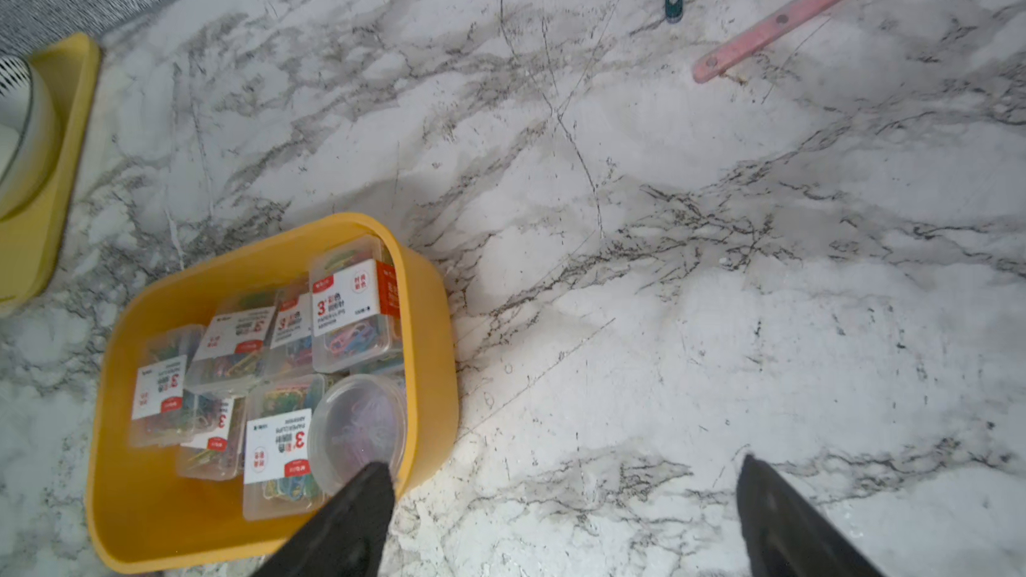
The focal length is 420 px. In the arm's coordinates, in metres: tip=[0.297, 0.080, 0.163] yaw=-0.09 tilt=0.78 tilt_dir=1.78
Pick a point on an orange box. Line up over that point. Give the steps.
Orange box: at (163, 520)
Going straight down, the gripper lands at: (643, 425)
Error right in the image ≈ -0.311 m
Error up in the image ≈ -0.062 m
Image right, in the arm's axes = (cos(yaw), sin(yaw)) = (cos(-0.09), sin(-0.09)) = (0.996, -0.090)
Image up, in the arm's axes = (-sin(yaw), cos(yaw)) = (0.090, 0.996)
Move = error right × image right + error up × image up = -0.311 × (0.996, -0.090) + (-0.062) × (0.090, 0.996) = (-0.315, -0.034) m
New position = tip + move = (0.297, 0.080) + (-0.315, -0.034) = (-0.018, 0.046) m
Length of the move = √((-0.315)² + (-0.034)²) = 0.317 m
Lined up before the move (within 0.02 m)? 0.317 ≥ 0.02, so no
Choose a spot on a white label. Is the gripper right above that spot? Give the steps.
White label: at (274, 451)
Going straight down, the gripper lands at: (643, 425)
Error right in the image ≈ -0.209 m
Error up in the image ≈ -0.016 m
Image right, in the arm's axes = (cos(yaw), sin(yaw)) = (cos(-0.09), sin(-0.09)) = (0.996, -0.090)
Image up, in the arm's axes = (-sin(yaw), cos(yaw)) = (0.090, 0.996)
Move = error right × image right + error up × image up = -0.209 × (0.996, -0.090) + (-0.016) × (0.090, 0.996) = (-0.210, 0.003) m
New position = tip + move = (0.297, 0.080) + (-0.210, 0.003) = (0.087, 0.083) m
Length of the move = √((-0.210)² + 0.003²) = 0.210 m
Lined up (within 0.02 m)? 0.210 ≥ 0.02, so no
